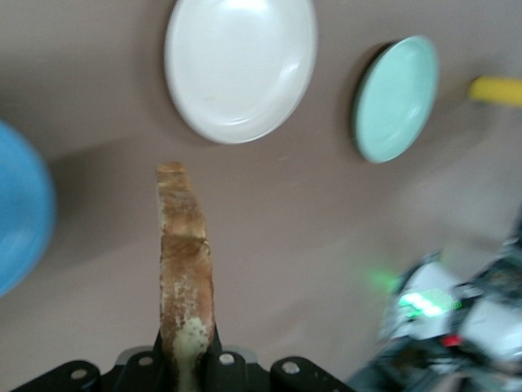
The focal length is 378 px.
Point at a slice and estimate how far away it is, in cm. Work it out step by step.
Location: (183, 282)
Edges: (160, 289), (213, 289)
Size in the image = 213 − 160 = 53 px
True size ≈ 1.7 cm
Distance from the camera = focal length × true size / size in the image = 378 × 1.7 / 53 = 12.1 cm
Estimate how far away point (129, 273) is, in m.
0.460
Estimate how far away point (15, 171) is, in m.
0.332
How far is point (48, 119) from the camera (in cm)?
34.6
